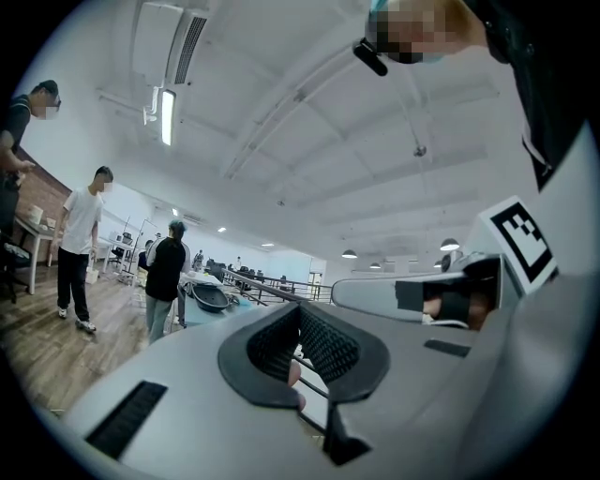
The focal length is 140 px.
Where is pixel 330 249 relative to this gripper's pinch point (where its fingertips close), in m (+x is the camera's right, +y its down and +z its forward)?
(1.355, 0.536, 5.845)

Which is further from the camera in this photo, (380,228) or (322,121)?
(380,228)

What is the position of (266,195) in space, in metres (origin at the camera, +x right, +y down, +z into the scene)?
(-0.988, -1.263, 4.238)

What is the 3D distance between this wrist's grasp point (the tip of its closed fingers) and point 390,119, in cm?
291.2

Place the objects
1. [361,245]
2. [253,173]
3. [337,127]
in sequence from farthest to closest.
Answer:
[361,245]
[253,173]
[337,127]

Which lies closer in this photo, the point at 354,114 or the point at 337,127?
the point at 354,114

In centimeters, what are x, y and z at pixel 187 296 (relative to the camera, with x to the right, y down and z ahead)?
(-109.9, 60.4, 113.4)

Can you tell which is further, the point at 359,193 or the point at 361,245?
the point at 361,245

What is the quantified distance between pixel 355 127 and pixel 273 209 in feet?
10.452

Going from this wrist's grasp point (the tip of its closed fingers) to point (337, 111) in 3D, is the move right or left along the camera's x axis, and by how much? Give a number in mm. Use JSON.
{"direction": "right", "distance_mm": 601}

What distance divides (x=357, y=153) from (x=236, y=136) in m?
2.425

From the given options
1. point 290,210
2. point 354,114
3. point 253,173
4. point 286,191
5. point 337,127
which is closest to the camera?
point 354,114

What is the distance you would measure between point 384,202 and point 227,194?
14.640 ft

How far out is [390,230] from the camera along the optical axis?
4954mm

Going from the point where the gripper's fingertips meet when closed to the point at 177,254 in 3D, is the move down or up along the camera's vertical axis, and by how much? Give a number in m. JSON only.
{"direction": "down", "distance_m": 0.140}

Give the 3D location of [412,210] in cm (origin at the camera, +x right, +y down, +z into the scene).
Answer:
(342.1, -76.9, 353.2)

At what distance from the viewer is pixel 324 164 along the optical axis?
2866mm

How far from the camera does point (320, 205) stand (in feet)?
15.048

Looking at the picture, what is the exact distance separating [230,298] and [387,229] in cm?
560.6

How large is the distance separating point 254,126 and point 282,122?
50.6 centimetres

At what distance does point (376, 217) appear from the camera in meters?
4.273

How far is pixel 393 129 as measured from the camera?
72.37 inches

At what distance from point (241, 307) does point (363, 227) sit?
16.730 feet

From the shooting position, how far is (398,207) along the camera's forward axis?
147.29 inches

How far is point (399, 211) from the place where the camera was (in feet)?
12.271

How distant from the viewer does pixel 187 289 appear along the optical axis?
1212 millimetres

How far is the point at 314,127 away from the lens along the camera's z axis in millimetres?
2130
